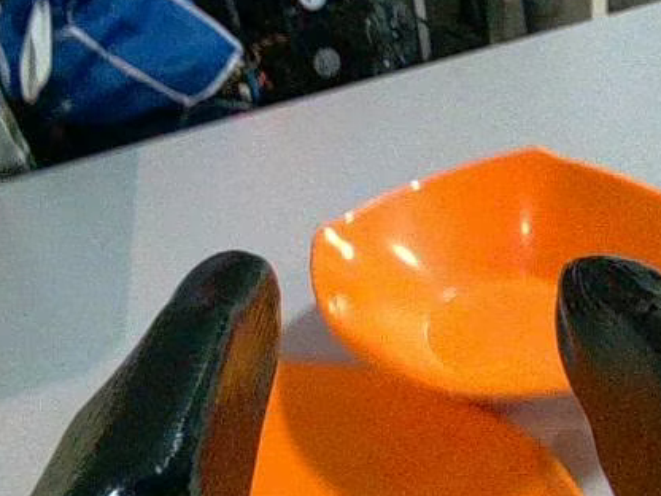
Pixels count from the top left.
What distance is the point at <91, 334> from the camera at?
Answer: The camera sees the point at <91, 334> at a depth of 0.409 m.
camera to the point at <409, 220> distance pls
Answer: The camera is separated from the point at <409, 220> by 0.350 m.
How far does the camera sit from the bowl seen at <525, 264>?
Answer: The estimated depth of the bowl seen at <525, 264> from the camera is 0.339 m.
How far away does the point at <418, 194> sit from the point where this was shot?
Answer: From the viewpoint of this photo, the point at <418, 194> is 0.353 m away.
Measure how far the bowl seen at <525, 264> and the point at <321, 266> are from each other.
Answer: The point at <321, 266> lies at a distance from the bowl seen at <525, 264> of about 0.111 m.
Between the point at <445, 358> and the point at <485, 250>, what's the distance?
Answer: The distance of the point at <445, 358> from the point at <485, 250> is about 0.071 m.
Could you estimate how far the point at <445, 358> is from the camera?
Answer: As far as I can tell, the point at <445, 358> is 0.307 m from the camera.
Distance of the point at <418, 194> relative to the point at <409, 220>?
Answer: distance from the point at <409, 220> to the point at <418, 194> is roughly 0.016 m
